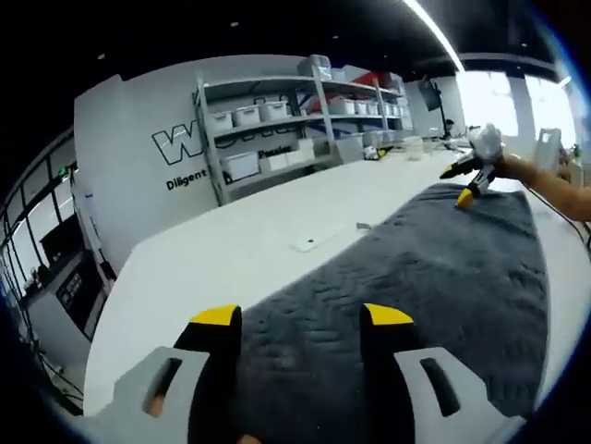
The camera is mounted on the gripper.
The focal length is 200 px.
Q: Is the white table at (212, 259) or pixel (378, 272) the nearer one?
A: Pixel (378, 272).
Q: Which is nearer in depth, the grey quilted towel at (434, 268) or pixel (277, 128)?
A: The grey quilted towel at (434, 268).
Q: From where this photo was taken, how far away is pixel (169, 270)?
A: Roughly 36.0 cm.
